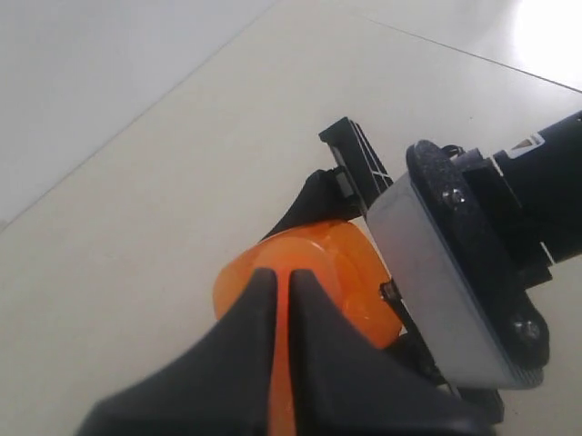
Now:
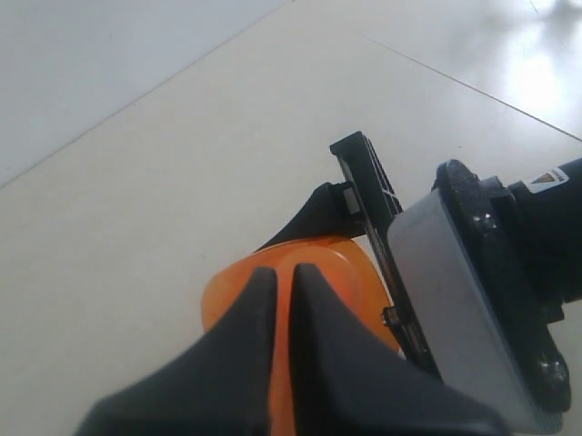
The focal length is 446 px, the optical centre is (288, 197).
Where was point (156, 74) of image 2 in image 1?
[167, 82]
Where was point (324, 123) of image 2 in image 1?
[332, 110]
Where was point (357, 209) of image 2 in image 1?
[351, 192]
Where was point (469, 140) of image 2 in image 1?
[480, 110]
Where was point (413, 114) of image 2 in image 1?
[421, 91]
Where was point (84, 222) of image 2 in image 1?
[114, 230]
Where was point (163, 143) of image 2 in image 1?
[179, 148]
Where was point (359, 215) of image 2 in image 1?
[354, 198]
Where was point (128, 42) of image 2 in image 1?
[136, 56]
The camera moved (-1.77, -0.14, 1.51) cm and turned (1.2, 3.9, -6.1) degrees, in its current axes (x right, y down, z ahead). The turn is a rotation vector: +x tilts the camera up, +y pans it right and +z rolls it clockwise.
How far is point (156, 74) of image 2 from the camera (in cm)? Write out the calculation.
In image 1: (167, 82)
Lens distortion: small
Without the rotation = (167, 82) rotated by (-1.2, -3.9, 6.1) degrees = (147, 76)
Shift in x = 147 - 156 = -9 px, too small to triangulate
Depth ≈ 58.7 cm
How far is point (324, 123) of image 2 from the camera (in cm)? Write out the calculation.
In image 1: (332, 110)
Lens distortion: small
Without the rotation = (332, 110) rotated by (-1.2, -3.9, 6.1) degrees = (310, 124)
Shift in x = 310 - 324 = -14 px
Pixels from centre = 310 - 288 = 22 px
Depth = (focal length × move right - pixels from centre × move ahead) / shift = (446 × (-1.77) - 22 × 1.51) / (-14) = (-789.42 - 33.22) / (-14) = -822.64 / (-14) = 58.8 cm
